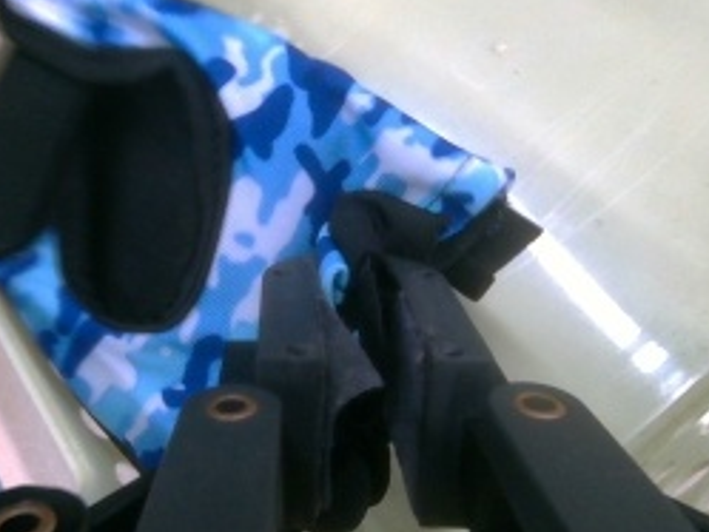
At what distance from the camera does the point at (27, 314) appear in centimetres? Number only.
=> 12.7
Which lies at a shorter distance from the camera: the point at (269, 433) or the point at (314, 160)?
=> point at (269, 433)
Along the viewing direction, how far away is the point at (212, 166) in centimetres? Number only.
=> 9.4
